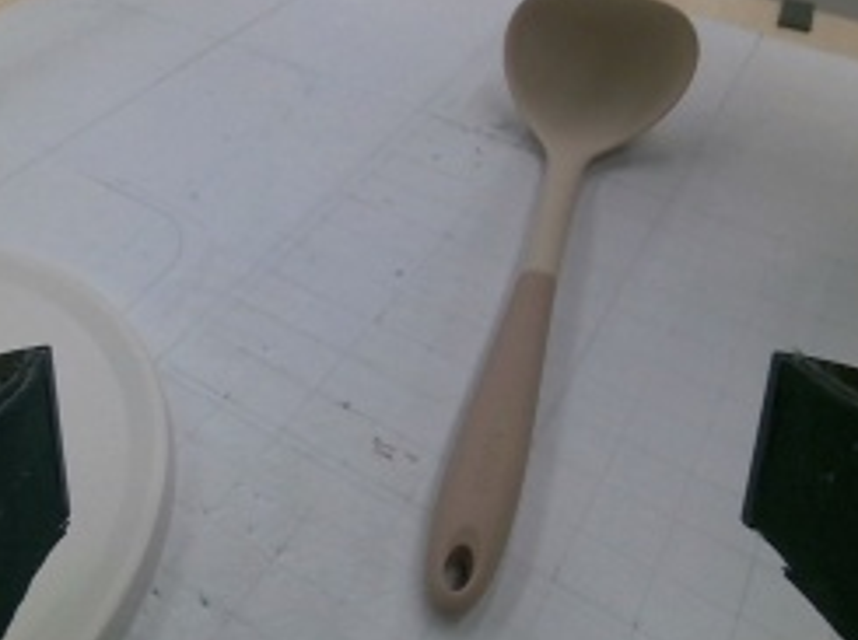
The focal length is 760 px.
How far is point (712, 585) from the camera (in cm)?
21.9
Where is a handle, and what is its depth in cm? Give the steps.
Pixel: (481, 473)
Opposite edges: (460, 433), (528, 450)
Size in pixels = sqrt((528 - 460)^2 + (450 - 433)^2) = 70 px
Physical size ≈ 2.1 cm
Distance = focal length * physical size / size in pixels = 760 * 2.1 / 70 = 22.8 cm
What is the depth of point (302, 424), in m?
0.253
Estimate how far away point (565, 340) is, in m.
0.281
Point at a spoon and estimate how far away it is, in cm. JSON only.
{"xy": [600, 43], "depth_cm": 35.0}
